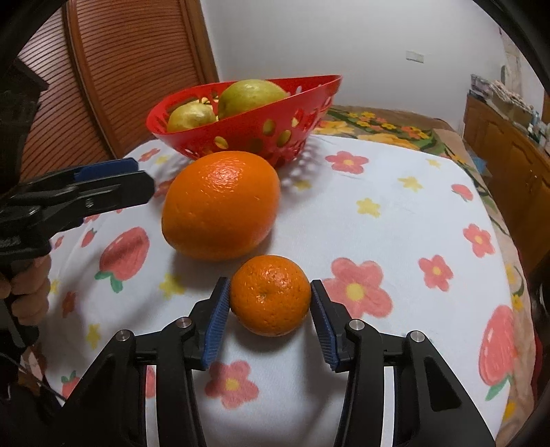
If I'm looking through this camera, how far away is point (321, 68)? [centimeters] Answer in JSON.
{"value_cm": 150.1}
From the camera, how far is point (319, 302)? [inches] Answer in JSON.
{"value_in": 3.7}
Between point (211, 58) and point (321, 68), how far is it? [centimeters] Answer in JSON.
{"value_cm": 110.1}
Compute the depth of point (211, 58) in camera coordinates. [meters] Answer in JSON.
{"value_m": 1.596}
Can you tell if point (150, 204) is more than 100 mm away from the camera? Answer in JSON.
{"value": true}
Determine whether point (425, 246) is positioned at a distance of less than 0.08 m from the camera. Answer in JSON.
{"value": false}
